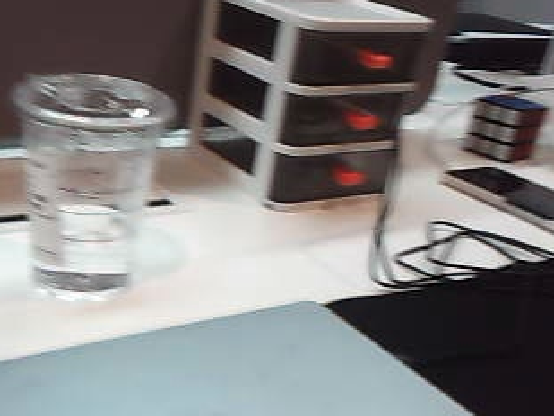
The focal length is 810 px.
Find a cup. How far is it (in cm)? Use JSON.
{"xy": [92, 128], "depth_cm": 44.1}
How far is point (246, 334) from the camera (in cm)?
44.6
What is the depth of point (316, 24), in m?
0.617
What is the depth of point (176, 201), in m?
0.677
